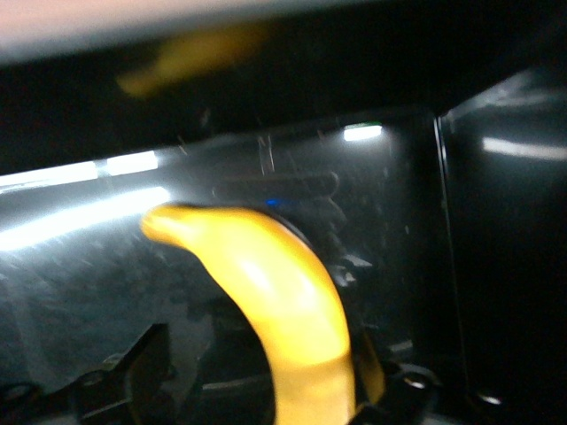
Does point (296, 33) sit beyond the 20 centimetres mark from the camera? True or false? false
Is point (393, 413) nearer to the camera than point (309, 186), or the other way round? point (393, 413)
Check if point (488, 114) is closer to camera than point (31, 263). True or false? true
